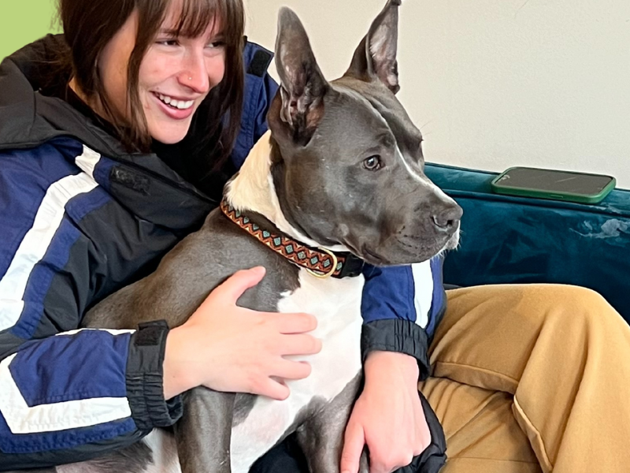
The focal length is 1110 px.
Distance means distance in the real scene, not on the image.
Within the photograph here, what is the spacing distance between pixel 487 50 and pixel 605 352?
38.3 inches

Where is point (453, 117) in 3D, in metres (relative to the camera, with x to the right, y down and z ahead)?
(0.31, -0.27, 2.49)

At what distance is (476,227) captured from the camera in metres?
2.10

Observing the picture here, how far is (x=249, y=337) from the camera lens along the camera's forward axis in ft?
4.77

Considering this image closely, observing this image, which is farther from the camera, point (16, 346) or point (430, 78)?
point (430, 78)

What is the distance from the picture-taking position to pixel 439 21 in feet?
7.96

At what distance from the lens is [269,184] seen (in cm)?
154

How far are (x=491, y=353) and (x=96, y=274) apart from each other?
617 mm

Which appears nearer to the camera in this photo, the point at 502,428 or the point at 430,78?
the point at 502,428

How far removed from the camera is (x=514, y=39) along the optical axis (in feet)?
7.74

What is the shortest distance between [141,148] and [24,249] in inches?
9.9

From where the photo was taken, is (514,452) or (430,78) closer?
(514,452)

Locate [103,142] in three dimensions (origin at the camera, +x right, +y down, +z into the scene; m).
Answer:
(-0.31, -0.14, 1.63)

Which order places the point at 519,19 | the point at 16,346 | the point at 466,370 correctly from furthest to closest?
the point at 519,19 > the point at 466,370 > the point at 16,346

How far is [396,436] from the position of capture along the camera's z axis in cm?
158

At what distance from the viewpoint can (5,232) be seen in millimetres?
1515

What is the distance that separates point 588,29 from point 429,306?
0.83 m

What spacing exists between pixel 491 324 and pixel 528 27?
0.84 meters

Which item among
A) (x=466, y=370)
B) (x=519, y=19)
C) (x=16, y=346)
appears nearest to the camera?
(x=16, y=346)

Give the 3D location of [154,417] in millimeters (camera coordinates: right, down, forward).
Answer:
(-204, 230, 1422)

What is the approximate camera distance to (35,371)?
4.63 ft

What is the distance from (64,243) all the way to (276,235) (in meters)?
0.30

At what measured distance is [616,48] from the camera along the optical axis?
2.28m
